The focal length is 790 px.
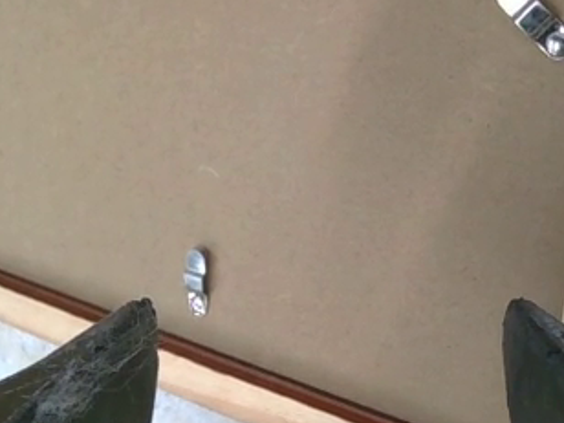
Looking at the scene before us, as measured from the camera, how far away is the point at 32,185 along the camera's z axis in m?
0.313

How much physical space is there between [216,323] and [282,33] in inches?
3.88

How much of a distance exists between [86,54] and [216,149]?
2.52 inches

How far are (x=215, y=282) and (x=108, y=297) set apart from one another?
2.02 inches

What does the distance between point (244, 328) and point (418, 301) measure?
0.214 ft

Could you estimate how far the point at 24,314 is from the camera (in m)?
0.307

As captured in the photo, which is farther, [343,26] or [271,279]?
[271,279]

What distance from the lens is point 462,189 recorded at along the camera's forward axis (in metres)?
0.214

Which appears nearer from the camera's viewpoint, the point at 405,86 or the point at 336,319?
the point at 405,86

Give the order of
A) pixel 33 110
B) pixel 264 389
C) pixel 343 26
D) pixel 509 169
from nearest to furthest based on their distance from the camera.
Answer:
pixel 509 169, pixel 343 26, pixel 264 389, pixel 33 110

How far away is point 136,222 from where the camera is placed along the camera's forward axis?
11.26 inches

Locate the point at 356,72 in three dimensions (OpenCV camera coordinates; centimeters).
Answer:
(2.2, -4.0, 22.6)

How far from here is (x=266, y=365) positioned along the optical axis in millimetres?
258

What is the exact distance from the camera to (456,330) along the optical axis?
218 millimetres

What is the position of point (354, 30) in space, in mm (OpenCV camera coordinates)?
(21, -52, 225)

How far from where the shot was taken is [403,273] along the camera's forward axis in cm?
22.7

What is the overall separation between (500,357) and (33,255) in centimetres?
18.9

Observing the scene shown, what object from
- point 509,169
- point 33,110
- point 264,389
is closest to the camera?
point 509,169

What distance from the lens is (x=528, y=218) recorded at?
0.204 m

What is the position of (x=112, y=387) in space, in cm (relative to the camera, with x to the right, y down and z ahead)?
(-2.4, 2.6, 11.8)

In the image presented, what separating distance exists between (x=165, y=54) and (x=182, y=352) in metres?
0.100

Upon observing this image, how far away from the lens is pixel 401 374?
0.753 ft
